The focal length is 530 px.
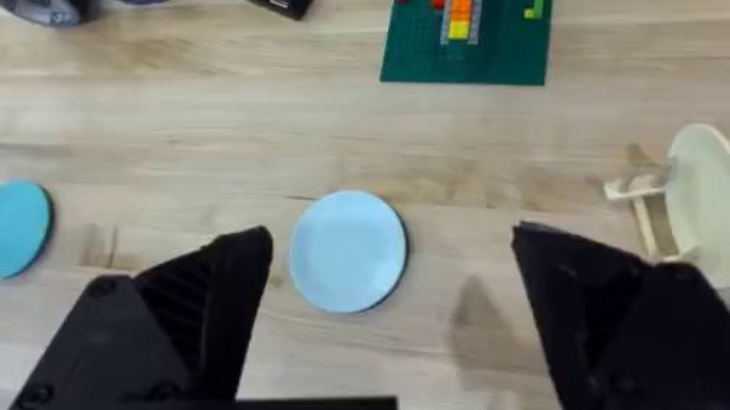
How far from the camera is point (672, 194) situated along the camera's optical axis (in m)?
0.41

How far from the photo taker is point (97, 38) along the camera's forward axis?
67.4 cm

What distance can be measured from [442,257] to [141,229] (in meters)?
0.33

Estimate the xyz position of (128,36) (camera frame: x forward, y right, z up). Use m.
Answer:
(0.659, -0.289, 0.206)

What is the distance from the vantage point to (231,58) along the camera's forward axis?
0.60 meters

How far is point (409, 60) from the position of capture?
0.53 m

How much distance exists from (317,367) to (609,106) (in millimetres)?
349

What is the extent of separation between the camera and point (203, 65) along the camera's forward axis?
61.1 centimetres

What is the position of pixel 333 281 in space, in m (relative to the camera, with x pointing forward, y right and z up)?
(0.490, -0.028, -0.071)

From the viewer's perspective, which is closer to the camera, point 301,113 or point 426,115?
point 426,115

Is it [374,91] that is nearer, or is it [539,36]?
[539,36]

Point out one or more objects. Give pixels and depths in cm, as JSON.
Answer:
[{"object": "bright teal-blue plate", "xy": [7, 228], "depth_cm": 63.2}, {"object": "small wooden dish rack", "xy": [651, 199], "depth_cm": 42.5}, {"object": "pale blue plate", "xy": [348, 248], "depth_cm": 49.5}, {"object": "cream-yellow plate", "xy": [714, 205], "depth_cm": 34.8}]

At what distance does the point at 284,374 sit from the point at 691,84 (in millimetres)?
440

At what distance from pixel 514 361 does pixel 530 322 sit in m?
0.03

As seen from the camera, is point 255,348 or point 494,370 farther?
point 255,348

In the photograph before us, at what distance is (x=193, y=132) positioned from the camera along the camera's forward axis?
0.59 m

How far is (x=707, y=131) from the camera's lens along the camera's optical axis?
336 millimetres

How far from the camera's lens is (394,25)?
0.54m
